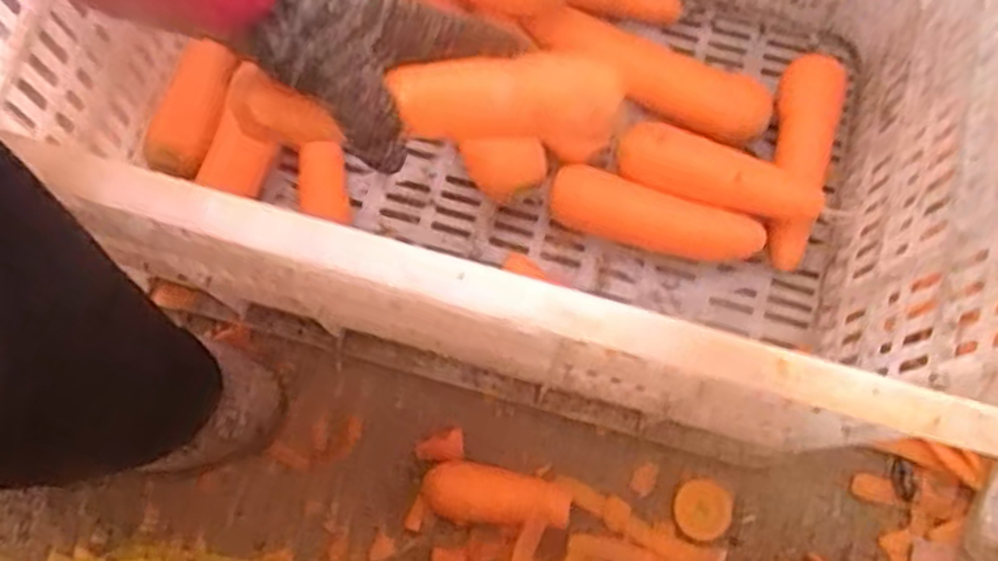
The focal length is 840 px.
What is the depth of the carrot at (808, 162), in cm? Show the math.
Edge pixels: (819, 53), (779, 268)
True size: about 15.1 cm
Size in the image = sqrt((819 - 779)^2 + (268 - 53)^2) = 219 px
Distance from the camera = focal length * true size / size in the image = 840 * 15.1 / 219 = 57.9 cm
